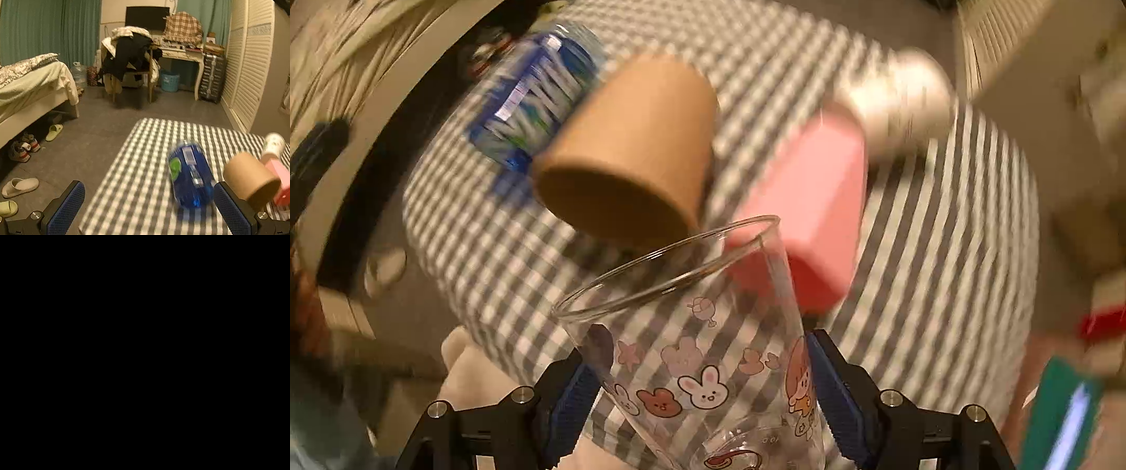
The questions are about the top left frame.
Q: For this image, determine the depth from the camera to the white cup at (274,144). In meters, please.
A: 0.276 metres
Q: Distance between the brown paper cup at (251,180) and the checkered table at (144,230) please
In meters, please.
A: 0.168 metres
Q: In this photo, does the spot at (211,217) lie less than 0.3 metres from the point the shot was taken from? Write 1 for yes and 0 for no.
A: 1
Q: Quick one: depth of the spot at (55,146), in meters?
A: 1.089 metres
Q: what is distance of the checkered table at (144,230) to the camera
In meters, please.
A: 0.172 metres
